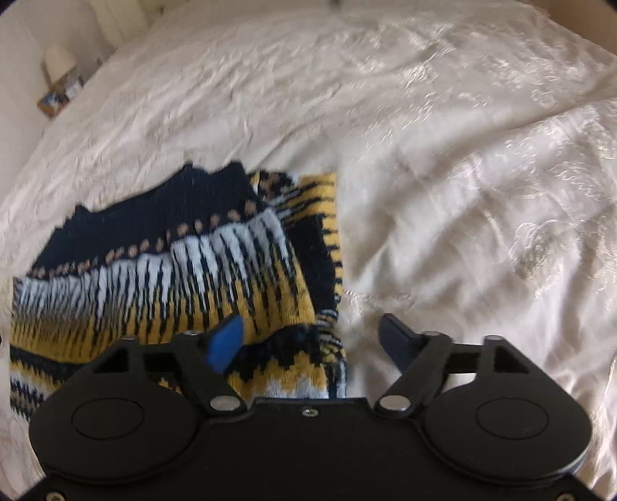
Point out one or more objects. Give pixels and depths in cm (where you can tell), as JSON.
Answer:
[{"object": "pale lamp", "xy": [57, 58]}, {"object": "small knitted sweater", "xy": [161, 270], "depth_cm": 19.2}]

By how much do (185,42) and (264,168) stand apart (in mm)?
756

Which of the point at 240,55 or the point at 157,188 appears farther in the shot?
the point at 240,55

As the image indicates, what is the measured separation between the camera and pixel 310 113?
0.27 metres

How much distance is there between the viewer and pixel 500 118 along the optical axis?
0.22 meters

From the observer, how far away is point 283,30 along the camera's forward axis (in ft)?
1.57

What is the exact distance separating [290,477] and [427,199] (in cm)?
19.9

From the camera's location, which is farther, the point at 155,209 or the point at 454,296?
the point at 155,209

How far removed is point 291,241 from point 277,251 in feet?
0.06

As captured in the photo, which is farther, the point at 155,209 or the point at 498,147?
the point at 155,209

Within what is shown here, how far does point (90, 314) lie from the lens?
7.29 inches

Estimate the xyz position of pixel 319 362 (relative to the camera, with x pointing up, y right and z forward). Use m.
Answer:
(-0.057, 0.004, 0.139)

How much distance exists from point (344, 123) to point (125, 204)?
0.809 ft

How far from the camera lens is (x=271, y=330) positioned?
0.514ft

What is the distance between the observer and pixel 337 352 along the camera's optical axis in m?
0.16

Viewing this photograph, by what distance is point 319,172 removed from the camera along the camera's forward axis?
23.0cm

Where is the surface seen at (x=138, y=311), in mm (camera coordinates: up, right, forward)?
(-44, -127, 179)

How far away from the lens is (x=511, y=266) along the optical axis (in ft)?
0.51
